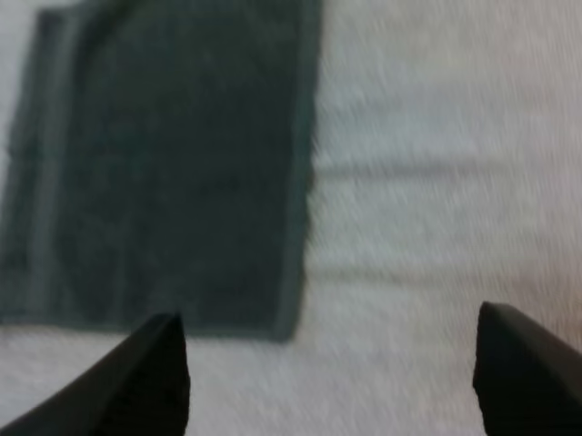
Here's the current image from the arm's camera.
[request] What distance separates the towel seen at column 173, row 163 from the camera in millimetres?
[reply] Approx. 448 mm.
[request] Point column 75, row 133 vs point column 366, row 297: is the first one farther from the camera? True or false?
[reply] True.
[request] How far does point column 529, row 261 lie from the point of view of this shot in millimetres?
[reply] Approx. 321 mm.
[request] please estimate depth for point column 430, row 312
In millimetres, please.
[reply] Approx. 338 mm.
